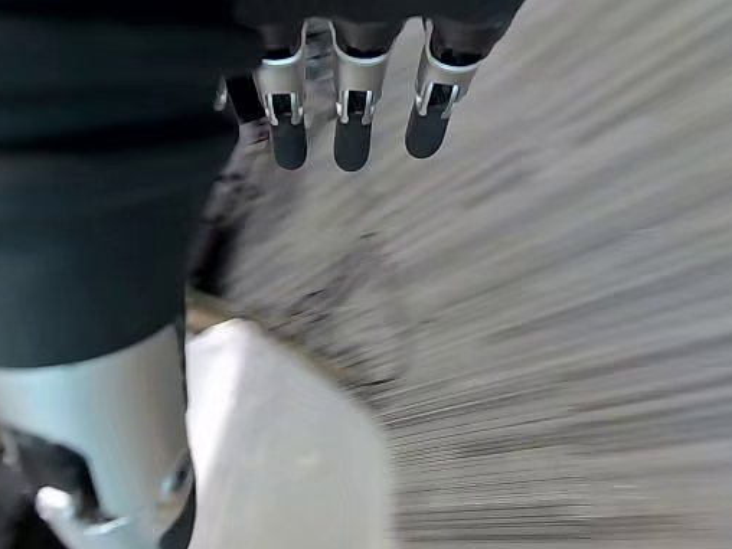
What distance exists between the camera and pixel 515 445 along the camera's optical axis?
73.0 centimetres

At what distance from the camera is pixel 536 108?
0.90m

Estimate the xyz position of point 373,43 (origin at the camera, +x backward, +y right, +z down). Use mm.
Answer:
(-135, 2, -72)

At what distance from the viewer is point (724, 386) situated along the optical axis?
1.859 ft

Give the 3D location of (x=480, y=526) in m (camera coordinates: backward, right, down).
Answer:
(-0.730, 0.183, 0.408)

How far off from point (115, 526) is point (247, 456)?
53.0 centimetres

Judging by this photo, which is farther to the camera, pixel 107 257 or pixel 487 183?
pixel 487 183

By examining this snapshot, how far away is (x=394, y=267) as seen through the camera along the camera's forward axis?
1068mm

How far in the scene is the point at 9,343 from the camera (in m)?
0.08

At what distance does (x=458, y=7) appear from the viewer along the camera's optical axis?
77mm

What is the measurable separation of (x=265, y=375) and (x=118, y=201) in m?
0.64

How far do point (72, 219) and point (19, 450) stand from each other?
79 mm

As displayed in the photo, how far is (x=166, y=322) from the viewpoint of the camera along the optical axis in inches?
3.88

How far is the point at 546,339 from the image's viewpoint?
0.75 metres

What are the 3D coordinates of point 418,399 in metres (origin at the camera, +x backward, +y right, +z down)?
(-0.891, 0.104, 0.252)

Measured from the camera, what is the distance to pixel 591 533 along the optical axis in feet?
2.04

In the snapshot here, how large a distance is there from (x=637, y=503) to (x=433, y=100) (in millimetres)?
659

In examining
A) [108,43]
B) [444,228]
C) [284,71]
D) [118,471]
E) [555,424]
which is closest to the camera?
[108,43]

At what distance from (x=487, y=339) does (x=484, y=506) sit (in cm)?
27.5

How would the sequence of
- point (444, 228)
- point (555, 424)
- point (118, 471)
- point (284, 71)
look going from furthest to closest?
point (444, 228) > point (555, 424) > point (284, 71) > point (118, 471)

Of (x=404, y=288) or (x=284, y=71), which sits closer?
(x=284, y=71)

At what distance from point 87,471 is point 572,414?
2.327ft

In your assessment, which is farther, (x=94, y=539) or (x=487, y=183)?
(x=487, y=183)
